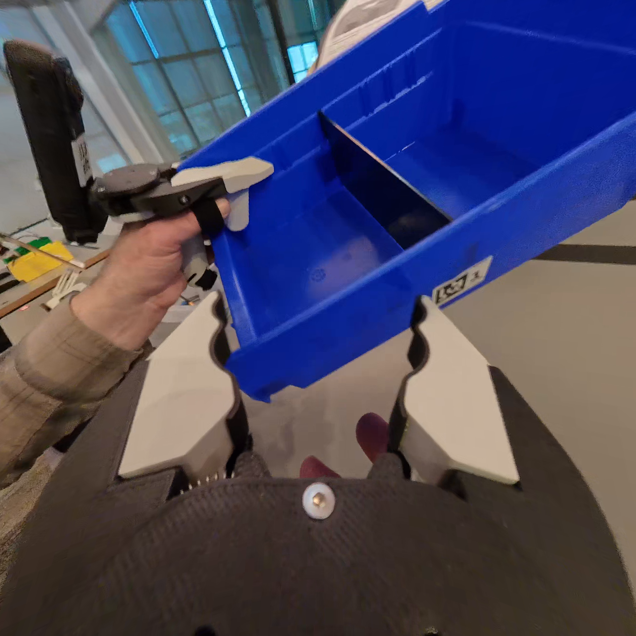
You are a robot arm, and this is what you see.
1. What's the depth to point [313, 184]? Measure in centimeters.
Approximately 28.0 cm.
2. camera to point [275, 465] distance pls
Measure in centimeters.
It's 28.0 cm away.
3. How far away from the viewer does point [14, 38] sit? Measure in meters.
About 3.305 m.
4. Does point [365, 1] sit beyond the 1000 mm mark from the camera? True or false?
false
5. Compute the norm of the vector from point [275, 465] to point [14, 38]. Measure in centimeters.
Around 600.3 cm.
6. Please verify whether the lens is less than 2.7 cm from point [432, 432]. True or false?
false
